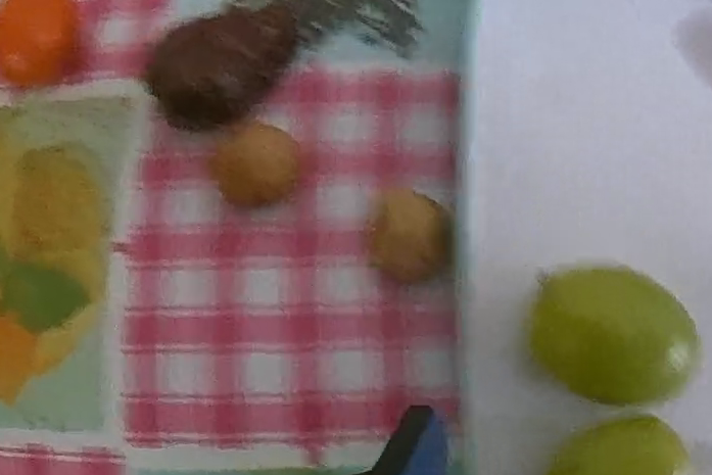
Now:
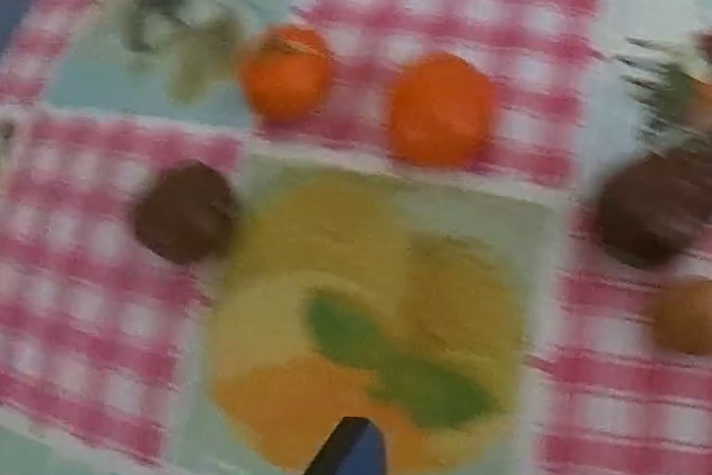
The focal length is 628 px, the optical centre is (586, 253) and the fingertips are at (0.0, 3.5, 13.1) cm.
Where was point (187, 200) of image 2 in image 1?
out of view
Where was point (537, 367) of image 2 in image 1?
[119, 250]
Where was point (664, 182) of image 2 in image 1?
[201, 38]
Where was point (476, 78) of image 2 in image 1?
out of view
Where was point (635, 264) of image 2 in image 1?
[202, 130]
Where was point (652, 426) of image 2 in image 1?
[230, 292]
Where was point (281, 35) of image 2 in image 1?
out of view
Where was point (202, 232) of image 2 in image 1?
out of view
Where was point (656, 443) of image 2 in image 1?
[236, 310]
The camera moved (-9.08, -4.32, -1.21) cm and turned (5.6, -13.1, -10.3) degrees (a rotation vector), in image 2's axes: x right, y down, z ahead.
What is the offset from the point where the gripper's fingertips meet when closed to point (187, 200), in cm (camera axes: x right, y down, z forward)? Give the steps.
Match in image 1: out of view, so can't triangulate
Depth by eye ≈ 17.0 cm
Right of the camera ≈ -12.7 cm
Down from the camera ≈ -1.7 cm
From the fingertips = (right, down, depth) - fingertips = (-12.7, -1.7, 17.0) - (0.0, 3.5, 13.1) = (-12.7, -5.2, 3.9) cm
Would the fingertips close on that exact spot? no
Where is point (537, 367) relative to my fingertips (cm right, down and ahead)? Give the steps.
Match in image 1: (119, 250)
Lens distortion: too large to triangulate
Depth by eye ≈ 19.9 cm
Right of the camera = (x - centre x) · depth / focal length = (537 - 586) · 19.9 / 628 = -1.6 cm
Down from the camera = (y - centre y) · depth / focal length = (367 - 253) · 19.9 / 628 = 3.6 cm
From the fingertips = (right, down, depth) - fingertips = (-1.6, 3.6, 19.9) - (0.0, 3.5, 13.1) = (-1.6, 0.1, 6.8) cm
Would the fingertips close on that exact spot? no
